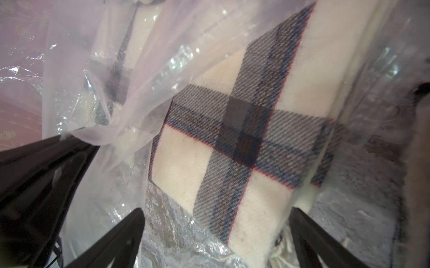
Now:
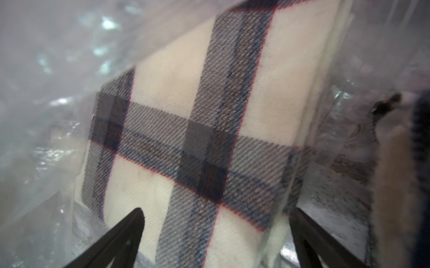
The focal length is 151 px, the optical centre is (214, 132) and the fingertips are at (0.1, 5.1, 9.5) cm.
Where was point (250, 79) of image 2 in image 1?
[289, 59]
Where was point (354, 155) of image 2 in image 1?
[390, 136]
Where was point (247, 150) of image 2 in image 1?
[282, 122]
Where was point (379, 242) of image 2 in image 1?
[410, 215]
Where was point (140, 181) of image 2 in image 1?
[184, 146]
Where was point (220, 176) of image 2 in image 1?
[254, 144]
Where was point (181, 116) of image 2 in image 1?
[223, 92]
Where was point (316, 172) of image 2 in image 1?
[347, 151]
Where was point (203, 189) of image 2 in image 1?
[238, 155]
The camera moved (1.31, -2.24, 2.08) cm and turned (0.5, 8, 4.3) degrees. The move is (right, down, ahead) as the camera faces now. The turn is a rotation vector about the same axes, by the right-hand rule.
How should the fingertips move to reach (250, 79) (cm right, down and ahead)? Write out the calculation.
Same point in image 1: (289, 59)
Lens distortion: small, but non-square pixels can throw off triangulation
Estimated depth ≈ 11.3 cm
Right of the camera ≈ 2.7 cm
Down from the camera ≈ -3.7 cm
From the fingertips = (right, down, depth) − fingertips = (2.7, -3.7, 11.3) − (0.1, 5.1, 9.5) = (2.6, -8.8, 1.8) cm
If I closed now, would that point be between the fingertips? no
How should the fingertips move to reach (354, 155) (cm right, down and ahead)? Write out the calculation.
Same point in image 1: (390, 136)
Lens distortion: small
Without the rotation = (390, 136) rotated by (-0.5, -8, -4.3) degrees = (347, 126)
Parallax in y = 126 − 155 = -29 px
Pixels from centre = 126 − 132 = -6 px
Depth = (focal length × move down − pixels from centre × move ahead) / parallax = (151 × (-2.24) − (-6) × 2.08) / (-29) = (-338.24 − (-12.48)) / (-29) = -325.76 / (-29) = 11.2 cm
Right of the camera = (x − centre x) × depth / focal length = (354 − 214) × 11.2 / 151 = 10.4 cm
Down from the camera = (y − centre y) × depth / focal length = (155 − 132) × 11.2 / 151 = 1.7 cm
From the fingertips = (right, down, depth) − fingertips = (10.4, 1.7, 11.2) − (0.1, 5.1, 9.5) = (10.3, -3.4, 1.7) cm
If I closed now, would that point be between the fingertips? no
